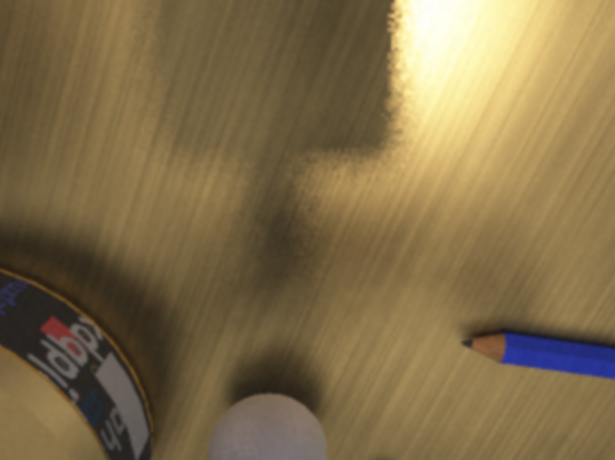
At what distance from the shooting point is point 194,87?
139mm

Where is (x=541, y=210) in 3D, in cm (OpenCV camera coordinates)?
(5.1, -0.4, 14.3)

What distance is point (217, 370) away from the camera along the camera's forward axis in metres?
0.157

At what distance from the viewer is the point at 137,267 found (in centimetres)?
15.1

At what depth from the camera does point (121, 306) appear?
154 millimetres

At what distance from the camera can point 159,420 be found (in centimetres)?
16.2

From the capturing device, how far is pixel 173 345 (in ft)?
0.512

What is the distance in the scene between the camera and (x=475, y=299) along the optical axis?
5.89 inches

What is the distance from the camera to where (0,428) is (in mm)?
123

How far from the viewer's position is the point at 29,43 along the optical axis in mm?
138
